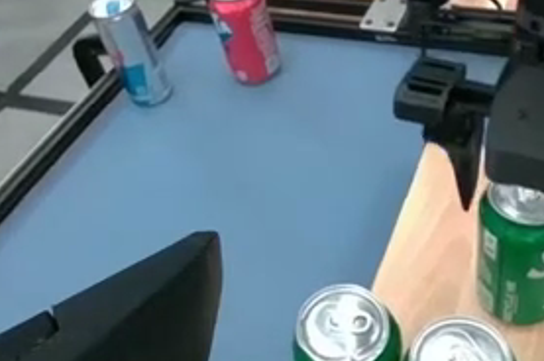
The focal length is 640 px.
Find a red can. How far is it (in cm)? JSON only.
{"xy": [238, 2], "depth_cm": 74.6}
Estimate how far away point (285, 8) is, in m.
0.92
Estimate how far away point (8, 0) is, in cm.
300.0
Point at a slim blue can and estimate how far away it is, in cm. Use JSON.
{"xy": [116, 16], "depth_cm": 72.2}
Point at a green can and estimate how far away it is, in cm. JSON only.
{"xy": [527, 220], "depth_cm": 40.7}
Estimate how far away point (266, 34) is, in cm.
78.5
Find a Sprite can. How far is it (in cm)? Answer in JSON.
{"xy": [348, 340], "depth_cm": 35.4}
